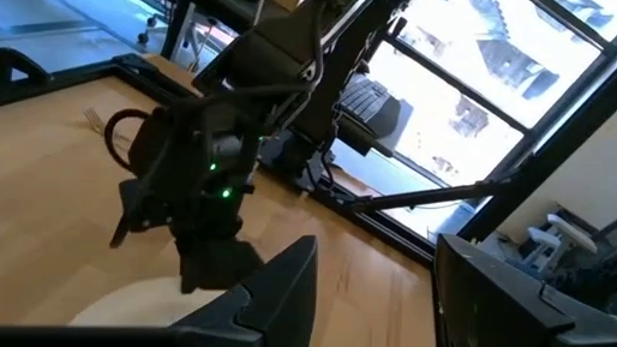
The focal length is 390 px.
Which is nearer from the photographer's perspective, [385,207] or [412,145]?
[385,207]

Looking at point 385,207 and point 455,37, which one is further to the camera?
point 455,37

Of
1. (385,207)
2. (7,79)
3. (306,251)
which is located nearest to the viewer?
(306,251)

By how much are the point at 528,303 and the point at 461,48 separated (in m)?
3.469

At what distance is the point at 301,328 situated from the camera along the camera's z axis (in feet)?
0.276

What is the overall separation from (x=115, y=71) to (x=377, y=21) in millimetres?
509

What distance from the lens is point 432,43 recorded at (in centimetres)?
316.0

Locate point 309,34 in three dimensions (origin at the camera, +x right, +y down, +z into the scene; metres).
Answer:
(0.001, -0.134, 0.381)

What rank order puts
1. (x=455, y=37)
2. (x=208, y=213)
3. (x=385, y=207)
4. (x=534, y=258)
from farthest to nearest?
(x=455, y=37) → (x=534, y=258) → (x=385, y=207) → (x=208, y=213)

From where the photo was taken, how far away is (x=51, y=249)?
1.399ft

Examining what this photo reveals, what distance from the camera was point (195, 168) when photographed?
304mm

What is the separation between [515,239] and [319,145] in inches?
102.67

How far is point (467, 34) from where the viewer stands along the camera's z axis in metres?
3.090

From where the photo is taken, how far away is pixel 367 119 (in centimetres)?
106.0

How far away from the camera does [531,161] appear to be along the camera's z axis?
2.054ft

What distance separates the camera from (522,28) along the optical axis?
3000mm

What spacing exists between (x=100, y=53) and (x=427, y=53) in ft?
7.861

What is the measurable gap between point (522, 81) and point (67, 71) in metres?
3.356

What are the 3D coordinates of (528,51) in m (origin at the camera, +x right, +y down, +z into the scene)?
(1.786, -0.993, 3.057)

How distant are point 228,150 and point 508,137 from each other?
11.481 ft

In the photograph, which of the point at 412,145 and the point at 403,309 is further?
the point at 412,145

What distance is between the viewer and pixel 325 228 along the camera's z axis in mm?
713

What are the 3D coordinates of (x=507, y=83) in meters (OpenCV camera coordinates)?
(1.669, -0.756, 3.176)
